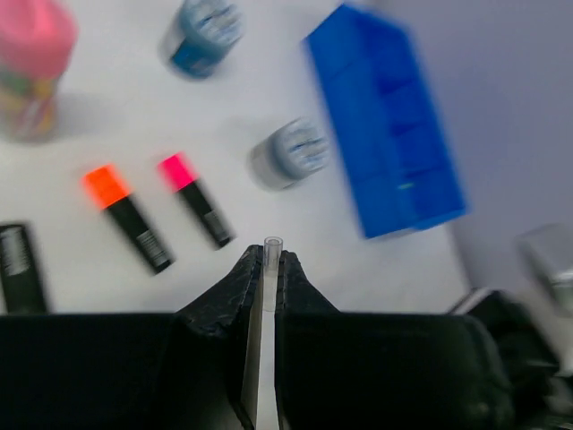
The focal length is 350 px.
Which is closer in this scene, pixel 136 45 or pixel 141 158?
pixel 141 158

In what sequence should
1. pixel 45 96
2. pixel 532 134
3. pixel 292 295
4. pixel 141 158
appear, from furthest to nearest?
pixel 532 134, pixel 141 158, pixel 45 96, pixel 292 295

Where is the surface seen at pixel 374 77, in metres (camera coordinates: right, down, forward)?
(0.145, -0.232, 0.577)

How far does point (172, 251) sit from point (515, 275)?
25.61 inches

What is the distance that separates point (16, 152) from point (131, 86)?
0.412 feet

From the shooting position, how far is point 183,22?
34.2 centimetres

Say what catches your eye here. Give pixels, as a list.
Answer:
- thin clear pen (268, 296)

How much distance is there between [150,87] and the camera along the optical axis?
14.43 inches

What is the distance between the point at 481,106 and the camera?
25.90 inches

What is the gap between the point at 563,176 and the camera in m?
0.59

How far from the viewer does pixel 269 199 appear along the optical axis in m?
0.43

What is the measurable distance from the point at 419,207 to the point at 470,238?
171mm

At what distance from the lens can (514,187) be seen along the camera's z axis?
0.65 meters

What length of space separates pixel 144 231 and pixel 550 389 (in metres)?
0.31

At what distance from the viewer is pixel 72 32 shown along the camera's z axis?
0.21 m

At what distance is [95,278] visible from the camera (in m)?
0.29

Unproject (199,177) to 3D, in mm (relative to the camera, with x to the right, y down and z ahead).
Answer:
(-94, -43, 377)

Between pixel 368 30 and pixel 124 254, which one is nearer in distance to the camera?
pixel 124 254
